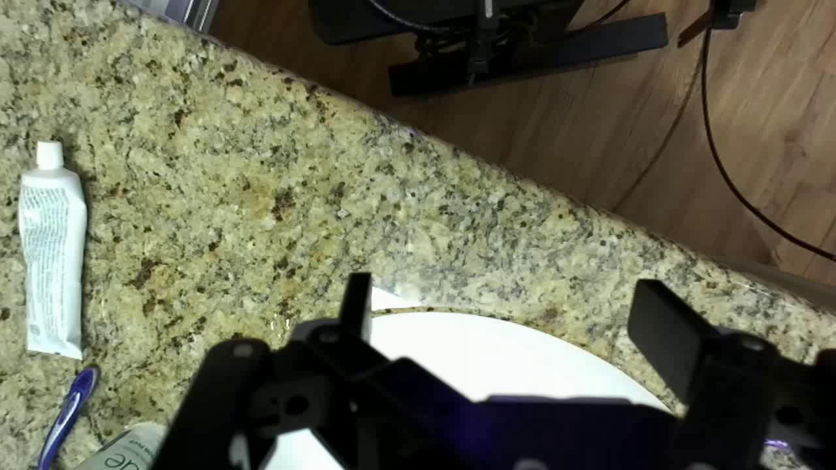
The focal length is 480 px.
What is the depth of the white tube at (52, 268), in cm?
38.0
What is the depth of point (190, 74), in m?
0.361
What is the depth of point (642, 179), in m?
1.171
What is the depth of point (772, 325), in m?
0.334
